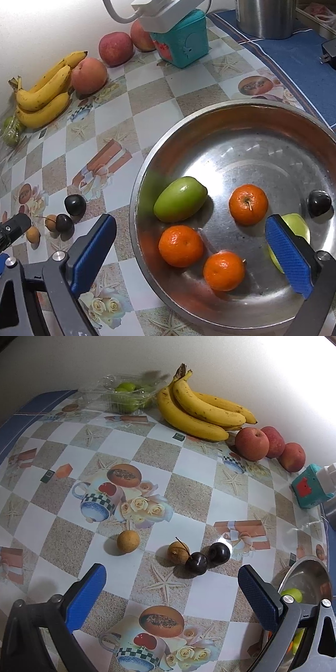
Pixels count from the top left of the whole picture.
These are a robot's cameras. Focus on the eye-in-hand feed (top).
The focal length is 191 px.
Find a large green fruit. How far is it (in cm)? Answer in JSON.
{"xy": [179, 203], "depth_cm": 16.8}
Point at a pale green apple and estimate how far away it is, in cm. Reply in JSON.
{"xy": [299, 226], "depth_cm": 13.3}
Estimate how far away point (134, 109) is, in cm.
26.6
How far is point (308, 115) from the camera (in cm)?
17.2
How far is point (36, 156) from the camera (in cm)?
28.6
